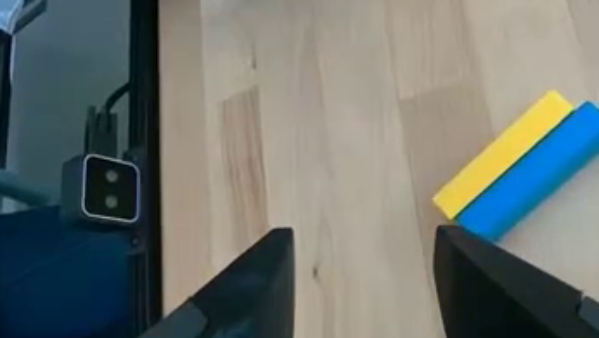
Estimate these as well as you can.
Estimate how far from the lens the spot at pixel (511,236) is. Use cm. Round it. Don't use digits.

twenty-six centimetres

Compared with the spot at pixel (38,65), is the spot at pixel (525,118) farther from the camera? (Y/N)

N

Could you estimate how far the spot at pixel (456,319) is from the camera, in cm? Round it. Don't use digits.

nine centimetres

depth check: the spot at pixel (57,106) vs the spot at pixel (180,271), which is farther

the spot at pixel (57,106)

Estimate how far from the lens the spot at pixel (47,65) is. Use cm. Round it. Don't use digits.

two hundred fourteen centimetres

what's the real distance the spot at pixel (511,236) to the spot at pixel (525,118)
Use cm. Round it. Don't use digits.

six centimetres

